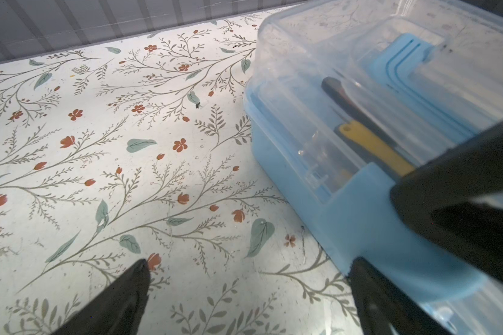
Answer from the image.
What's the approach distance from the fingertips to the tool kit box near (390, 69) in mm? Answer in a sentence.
The tool kit box lies ahead of the gripper tips, along the gripper axis, by 48mm.
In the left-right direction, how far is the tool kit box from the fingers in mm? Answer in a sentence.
The lateral offset of the tool kit box from the gripper fingertips is 72mm right.
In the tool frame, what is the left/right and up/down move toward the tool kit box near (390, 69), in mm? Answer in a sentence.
The alignment correction needed for the tool kit box near (390, 69) in the gripper's frame is 72mm right and 77mm up.
